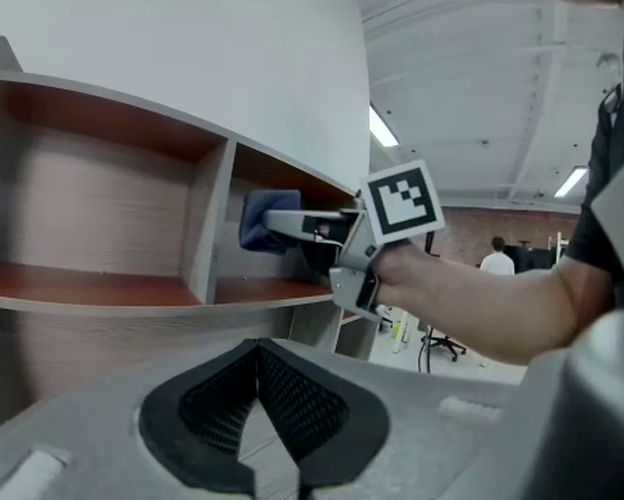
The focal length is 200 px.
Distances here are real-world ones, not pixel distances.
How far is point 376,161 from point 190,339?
13.635 feet

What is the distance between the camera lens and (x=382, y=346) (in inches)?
102.68

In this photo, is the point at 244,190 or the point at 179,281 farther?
the point at 244,190

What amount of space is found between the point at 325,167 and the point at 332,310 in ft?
1.29

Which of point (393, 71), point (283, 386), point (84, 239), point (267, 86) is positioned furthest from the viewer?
point (393, 71)

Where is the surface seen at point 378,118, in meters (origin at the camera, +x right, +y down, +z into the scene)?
(0.724, -1.300, 1.872)

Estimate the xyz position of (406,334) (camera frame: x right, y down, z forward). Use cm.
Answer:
(142.1, 121.9, 291.4)

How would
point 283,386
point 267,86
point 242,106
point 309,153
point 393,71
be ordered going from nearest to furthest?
point 283,386 → point 242,106 → point 267,86 → point 309,153 → point 393,71

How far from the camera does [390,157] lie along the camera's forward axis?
352.3 centimetres

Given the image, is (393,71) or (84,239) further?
(393,71)

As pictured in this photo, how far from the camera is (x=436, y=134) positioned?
264.8cm

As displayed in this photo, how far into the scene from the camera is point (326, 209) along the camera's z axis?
50.1 cm

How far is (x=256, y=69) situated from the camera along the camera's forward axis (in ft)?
1.18

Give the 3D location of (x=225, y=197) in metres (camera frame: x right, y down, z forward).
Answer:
(-0.099, -0.062, 0.217)

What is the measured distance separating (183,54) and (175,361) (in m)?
0.59

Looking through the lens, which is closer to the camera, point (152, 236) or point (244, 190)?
point (152, 236)

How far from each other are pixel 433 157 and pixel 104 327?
14.229 ft

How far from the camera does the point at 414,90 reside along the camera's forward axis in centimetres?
188.0

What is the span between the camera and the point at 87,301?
0.12 m

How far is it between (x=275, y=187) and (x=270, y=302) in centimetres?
25.7

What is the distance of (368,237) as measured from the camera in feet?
0.64

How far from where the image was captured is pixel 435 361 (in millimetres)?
2399

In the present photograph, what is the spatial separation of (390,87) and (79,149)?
2.71 m
